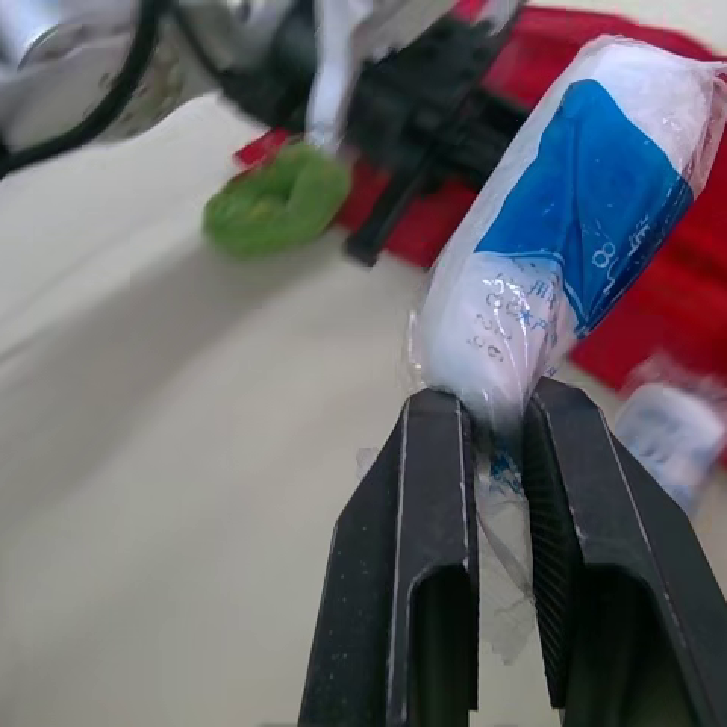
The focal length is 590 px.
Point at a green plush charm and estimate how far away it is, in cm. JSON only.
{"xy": [280, 205], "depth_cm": 26.8}
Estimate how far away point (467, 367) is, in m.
0.09
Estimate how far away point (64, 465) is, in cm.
22.8
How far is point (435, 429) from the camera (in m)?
0.08
